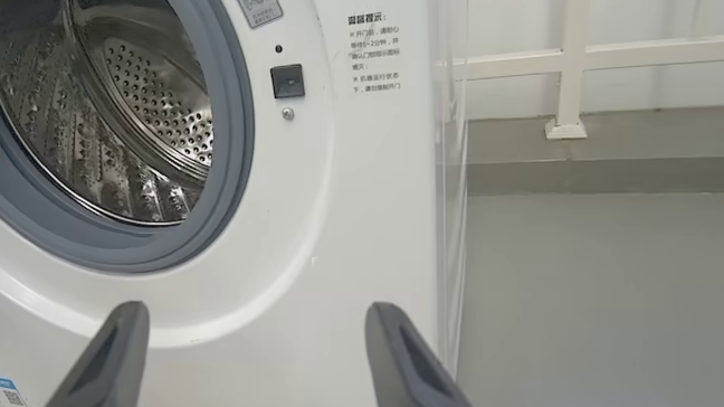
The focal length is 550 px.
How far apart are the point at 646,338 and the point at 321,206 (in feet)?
1.849

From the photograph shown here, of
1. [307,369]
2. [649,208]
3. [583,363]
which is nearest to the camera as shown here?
[307,369]

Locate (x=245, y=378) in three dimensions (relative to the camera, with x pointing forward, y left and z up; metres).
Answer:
(0.481, 0.103, -0.158)

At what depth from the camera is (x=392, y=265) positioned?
39.1 cm

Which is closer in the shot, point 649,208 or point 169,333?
point 169,333

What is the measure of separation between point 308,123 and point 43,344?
388 mm

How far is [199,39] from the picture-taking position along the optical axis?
0.352 metres

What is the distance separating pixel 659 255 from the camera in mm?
937

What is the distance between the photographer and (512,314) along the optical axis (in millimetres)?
828

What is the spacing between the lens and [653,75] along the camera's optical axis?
3.875 ft

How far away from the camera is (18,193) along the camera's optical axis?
46.3cm

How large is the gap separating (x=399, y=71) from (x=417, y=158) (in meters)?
0.055

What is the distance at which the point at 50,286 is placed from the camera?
49.5 cm

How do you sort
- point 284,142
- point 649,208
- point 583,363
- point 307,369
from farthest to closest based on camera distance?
point 649,208 → point 583,363 → point 307,369 → point 284,142

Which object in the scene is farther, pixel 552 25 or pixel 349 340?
pixel 552 25

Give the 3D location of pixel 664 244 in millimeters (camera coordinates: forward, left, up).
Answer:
(965, -459, -66)

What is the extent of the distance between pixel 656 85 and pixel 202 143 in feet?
2.966

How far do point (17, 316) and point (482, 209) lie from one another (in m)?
0.831

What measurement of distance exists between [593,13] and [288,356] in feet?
2.935

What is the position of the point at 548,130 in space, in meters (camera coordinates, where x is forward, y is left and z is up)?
(1.163, -0.346, 0.137)

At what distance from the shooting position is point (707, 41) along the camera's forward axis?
1062 millimetres

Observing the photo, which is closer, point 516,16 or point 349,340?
point 349,340

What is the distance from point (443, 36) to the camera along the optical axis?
348mm
